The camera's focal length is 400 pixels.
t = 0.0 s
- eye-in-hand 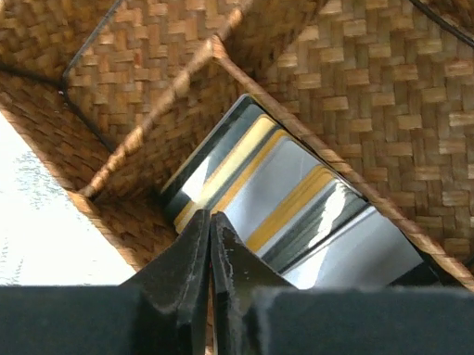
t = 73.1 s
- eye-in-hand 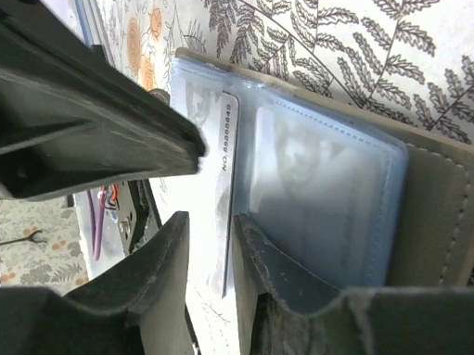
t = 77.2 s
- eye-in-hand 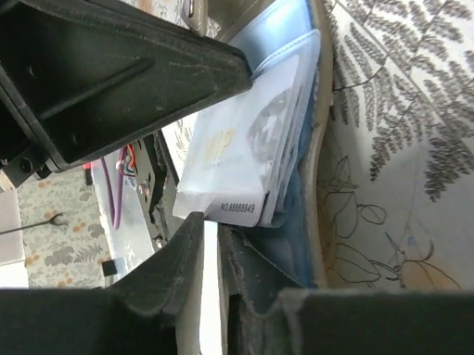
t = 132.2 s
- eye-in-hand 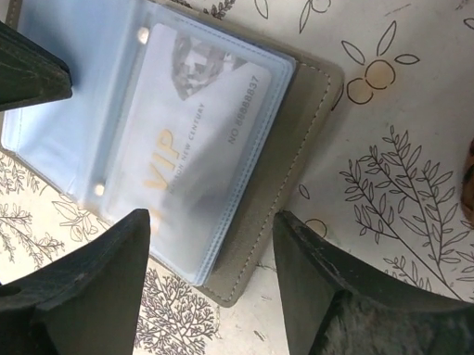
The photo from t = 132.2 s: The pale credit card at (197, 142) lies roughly 0.03m from the fingertips.
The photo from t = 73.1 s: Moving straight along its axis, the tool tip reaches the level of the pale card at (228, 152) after 0.02m.
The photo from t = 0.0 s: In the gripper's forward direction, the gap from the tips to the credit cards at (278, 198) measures 0.05m.
